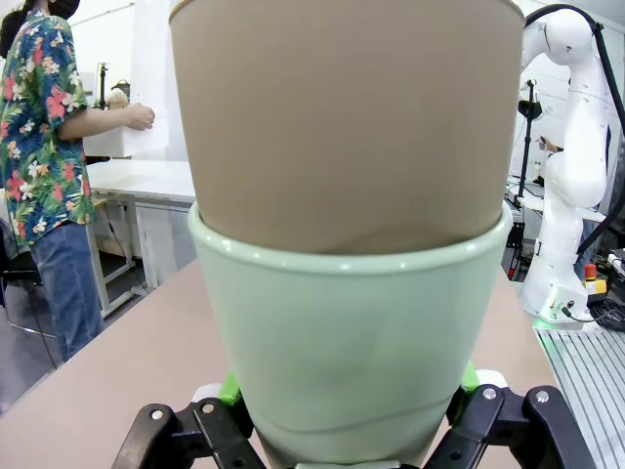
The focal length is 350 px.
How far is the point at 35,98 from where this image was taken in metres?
0.652

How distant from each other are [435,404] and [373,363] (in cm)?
3.1

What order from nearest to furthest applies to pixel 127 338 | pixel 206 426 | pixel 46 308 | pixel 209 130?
1. pixel 209 130
2. pixel 206 426
3. pixel 127 338
4. pixel 46 308

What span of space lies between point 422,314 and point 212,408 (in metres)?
0.068

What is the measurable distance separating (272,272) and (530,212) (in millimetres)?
2414

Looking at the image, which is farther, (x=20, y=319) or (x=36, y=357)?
(x=20, y=319)

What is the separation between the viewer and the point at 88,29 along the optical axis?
7.676 ft

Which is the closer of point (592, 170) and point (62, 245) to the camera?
point (592, 170)

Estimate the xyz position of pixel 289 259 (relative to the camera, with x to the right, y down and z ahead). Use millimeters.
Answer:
(-4, 3, 62)

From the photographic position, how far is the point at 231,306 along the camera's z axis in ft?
0.243

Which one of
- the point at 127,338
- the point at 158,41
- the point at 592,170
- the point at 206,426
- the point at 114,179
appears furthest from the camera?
the point at 158,41

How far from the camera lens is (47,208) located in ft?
2.437

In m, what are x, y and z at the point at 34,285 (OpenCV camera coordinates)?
(-1.983, 0.323, 1.951)

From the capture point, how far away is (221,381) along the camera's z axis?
0.362 m

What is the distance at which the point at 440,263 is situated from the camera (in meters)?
0.061

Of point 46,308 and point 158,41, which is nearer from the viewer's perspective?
point 158,41

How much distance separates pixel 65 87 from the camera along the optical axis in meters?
0.688

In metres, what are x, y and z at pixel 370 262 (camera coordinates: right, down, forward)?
(0.010, 0.004, 0.060)

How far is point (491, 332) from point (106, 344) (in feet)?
1.761

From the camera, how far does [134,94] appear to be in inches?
68.53

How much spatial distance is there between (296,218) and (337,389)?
0.040 m

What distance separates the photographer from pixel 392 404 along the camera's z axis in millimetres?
78

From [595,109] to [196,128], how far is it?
85.6cm
